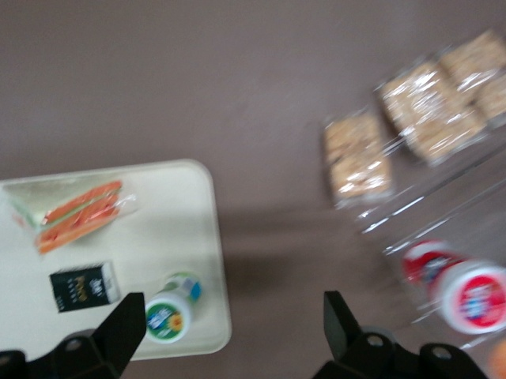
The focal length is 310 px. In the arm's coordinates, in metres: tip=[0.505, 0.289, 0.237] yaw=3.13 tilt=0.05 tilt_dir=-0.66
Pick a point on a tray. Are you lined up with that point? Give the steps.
Tray: at (169, 237)
Going straight down, the gripper lands at: (258, 211)
Offset right in the image ≈ -0.121 m
Offset up in the image ≈ -0.033 m
Image right, in the arm's axes = (cos(yaw), sin(yaw)) = (cos(3.13), sin(3.13)) = (-1.000, 0.012)
Image up, in the arm's axes = (-sin(yaw), cos(yaw)) = (-0.012, -1.000)
Move = offset right × image right + offset up × image up = -0.121 × (-1.000, 0.012) + (-0.033) × (-0.012, -1.000) = (0.121, 0.032) m
New position = tip + move = (0.505, 0.289) + (0.121, 0.032) = (0.626, 0.321) m
Length of the move = √(0.121² + 0.032²) = 0.125 m
Lined up (within 0.02 m)? 0.125 ≥ 0.02, so no
